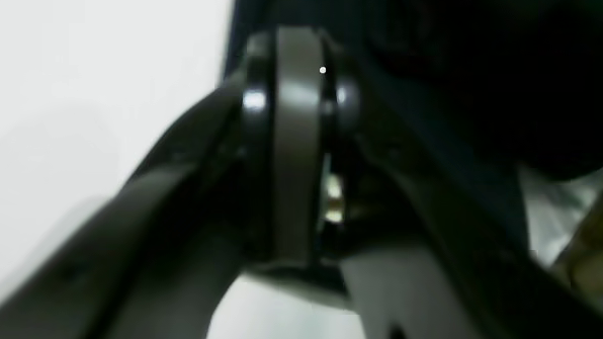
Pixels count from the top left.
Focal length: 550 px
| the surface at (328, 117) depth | 9.9 centimetres. |
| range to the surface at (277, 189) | 10.0 centimetres. |
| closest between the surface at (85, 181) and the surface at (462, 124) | The surface at (85, 181). |
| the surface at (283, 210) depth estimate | 10.2 centimetres. |
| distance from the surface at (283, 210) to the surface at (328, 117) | 1.9 centimetres. |
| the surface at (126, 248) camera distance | 6.9 centimetres. |
